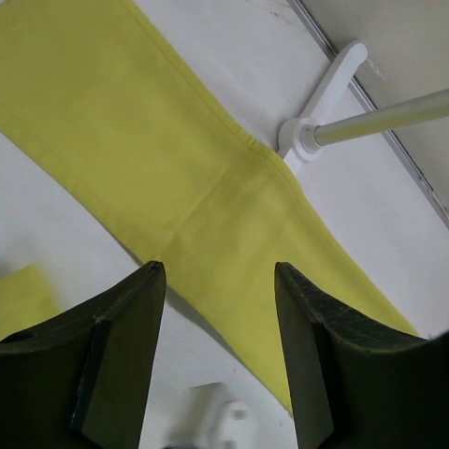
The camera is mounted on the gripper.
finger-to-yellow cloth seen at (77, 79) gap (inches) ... 11.0
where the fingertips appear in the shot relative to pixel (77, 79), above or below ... below
